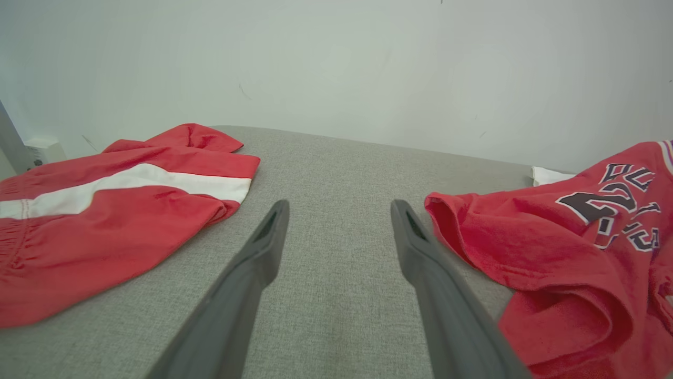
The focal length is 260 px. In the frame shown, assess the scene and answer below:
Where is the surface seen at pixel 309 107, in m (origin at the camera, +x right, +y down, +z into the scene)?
(-0.053, -0.161, 0.565)

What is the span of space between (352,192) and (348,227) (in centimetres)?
5.4

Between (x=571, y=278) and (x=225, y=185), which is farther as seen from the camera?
(x=225, y=185)

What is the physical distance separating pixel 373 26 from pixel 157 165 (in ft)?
1.453

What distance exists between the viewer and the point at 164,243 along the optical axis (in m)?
0.183

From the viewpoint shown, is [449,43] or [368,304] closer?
[368,304]

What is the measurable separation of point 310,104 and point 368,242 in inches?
16.34

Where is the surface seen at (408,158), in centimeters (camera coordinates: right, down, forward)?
(10.7, -3.1, 36.9)

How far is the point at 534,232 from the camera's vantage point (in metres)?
0.195

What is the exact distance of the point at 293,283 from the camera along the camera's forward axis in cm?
18.1

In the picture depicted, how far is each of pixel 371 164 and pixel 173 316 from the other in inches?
10.15

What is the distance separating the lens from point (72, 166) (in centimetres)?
21.4

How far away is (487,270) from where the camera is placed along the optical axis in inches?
8.02

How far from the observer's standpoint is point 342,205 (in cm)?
25.4

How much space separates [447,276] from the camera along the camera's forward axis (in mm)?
67

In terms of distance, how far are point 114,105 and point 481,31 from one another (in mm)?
808

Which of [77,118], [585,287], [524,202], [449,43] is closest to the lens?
[585,287]

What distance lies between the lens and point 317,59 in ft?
1.702

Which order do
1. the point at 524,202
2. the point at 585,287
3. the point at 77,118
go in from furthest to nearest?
the point at 77,118, the point at 524,202, the point at 585,287

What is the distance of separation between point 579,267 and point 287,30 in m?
0.546

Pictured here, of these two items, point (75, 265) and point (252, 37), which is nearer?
point (75, 265)

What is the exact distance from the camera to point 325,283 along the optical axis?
0.184 metres

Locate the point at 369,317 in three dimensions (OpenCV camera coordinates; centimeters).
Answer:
(2.3, 9.0, 16.7)
